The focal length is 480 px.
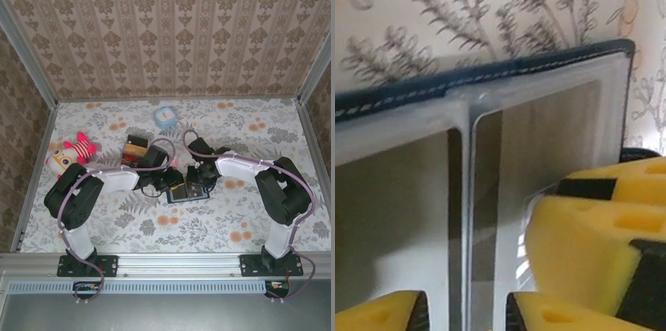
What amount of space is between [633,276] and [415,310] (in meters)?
0.040

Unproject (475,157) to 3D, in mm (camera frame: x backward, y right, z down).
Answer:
(-118, -6, -2)

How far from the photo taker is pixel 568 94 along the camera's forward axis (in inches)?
5.55

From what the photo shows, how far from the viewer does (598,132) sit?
0.523 ft

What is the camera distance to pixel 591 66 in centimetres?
14.8

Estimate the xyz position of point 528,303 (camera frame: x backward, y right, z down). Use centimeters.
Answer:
(-8.6, 0.5, 2.4)

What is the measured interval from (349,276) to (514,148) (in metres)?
0.054

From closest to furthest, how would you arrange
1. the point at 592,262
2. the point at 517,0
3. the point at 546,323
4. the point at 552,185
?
the point at 546,323, the point at 592,262, the point at 517,0, the point at 552,185

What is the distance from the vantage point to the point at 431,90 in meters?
0.108

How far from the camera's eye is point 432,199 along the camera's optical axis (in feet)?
0.365

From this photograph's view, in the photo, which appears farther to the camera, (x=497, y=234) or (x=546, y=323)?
(x=497, y=234)

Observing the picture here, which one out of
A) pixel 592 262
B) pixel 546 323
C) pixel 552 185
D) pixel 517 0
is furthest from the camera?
pixel 552 185

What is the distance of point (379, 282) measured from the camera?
10.6cm

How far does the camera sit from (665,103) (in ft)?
0.670

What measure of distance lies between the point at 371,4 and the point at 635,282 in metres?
0.072

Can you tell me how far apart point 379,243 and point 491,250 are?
0.133 ft

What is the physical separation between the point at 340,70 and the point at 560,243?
61 mm

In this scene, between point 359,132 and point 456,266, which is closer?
point 359,132

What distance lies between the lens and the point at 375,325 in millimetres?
76

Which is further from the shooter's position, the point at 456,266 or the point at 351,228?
the point at 456,266

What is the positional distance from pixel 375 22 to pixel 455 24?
2.2cm

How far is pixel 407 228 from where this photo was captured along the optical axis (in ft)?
0.353

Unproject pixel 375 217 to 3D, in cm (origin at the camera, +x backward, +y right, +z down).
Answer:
(-9.9, -2.6, 1.1)
